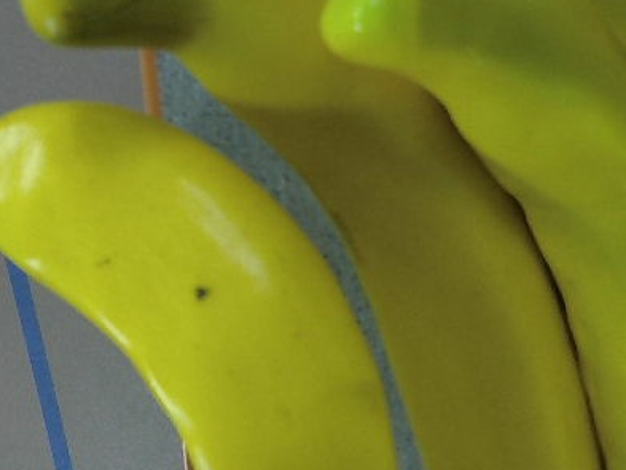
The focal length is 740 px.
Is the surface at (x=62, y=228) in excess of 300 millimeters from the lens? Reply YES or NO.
NO
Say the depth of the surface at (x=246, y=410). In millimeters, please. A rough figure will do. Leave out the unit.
116
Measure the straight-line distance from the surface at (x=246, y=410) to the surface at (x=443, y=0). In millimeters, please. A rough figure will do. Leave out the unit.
68
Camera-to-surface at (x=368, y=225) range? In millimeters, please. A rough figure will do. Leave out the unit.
137
